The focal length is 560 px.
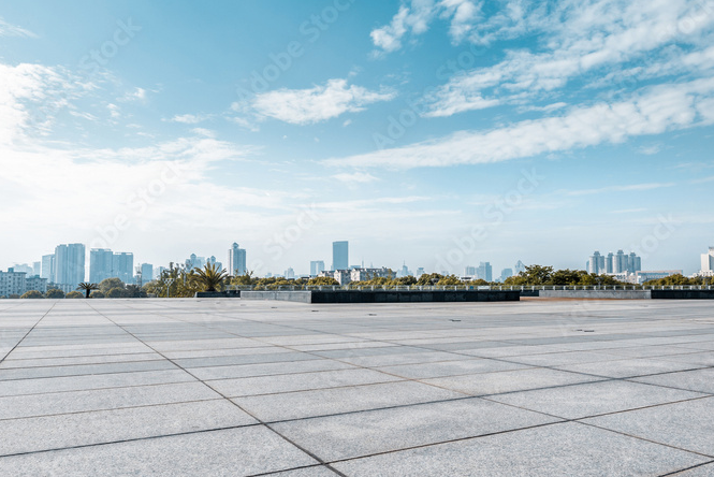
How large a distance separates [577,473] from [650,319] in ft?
60.3

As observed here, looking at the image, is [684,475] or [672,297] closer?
[684,475]

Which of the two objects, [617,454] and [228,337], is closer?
[617,454]

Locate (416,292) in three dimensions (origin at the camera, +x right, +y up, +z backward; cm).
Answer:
(396, -374, -3703)

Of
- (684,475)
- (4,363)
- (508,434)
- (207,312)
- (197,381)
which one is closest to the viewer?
(684,475)

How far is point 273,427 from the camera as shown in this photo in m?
5.24

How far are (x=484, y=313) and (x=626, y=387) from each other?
1699cm

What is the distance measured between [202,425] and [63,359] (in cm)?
575

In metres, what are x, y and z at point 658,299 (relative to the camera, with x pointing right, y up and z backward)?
(23.73, -4.89, -43.35)

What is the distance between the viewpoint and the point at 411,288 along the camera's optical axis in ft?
126

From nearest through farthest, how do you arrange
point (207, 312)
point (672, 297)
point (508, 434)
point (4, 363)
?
1. point (508, 434)
2. point (4, 363)
3. point (207, 312)
4. point (672, 297)

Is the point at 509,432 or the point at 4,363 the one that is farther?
the point at 4,363

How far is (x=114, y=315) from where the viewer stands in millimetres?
22155

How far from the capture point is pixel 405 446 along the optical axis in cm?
462

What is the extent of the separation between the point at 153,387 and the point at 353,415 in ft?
9.99

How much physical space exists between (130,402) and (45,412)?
2.79 feet

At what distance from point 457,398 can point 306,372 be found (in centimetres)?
267

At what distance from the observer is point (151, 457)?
4.38 meters

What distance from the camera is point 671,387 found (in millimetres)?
7149

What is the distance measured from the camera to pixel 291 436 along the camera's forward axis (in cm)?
492

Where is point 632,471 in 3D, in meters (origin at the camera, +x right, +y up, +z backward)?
(2.03, -1.72, -4.00)

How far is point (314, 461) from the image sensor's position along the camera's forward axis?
4238 millimetres

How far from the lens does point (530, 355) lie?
33.6 ft
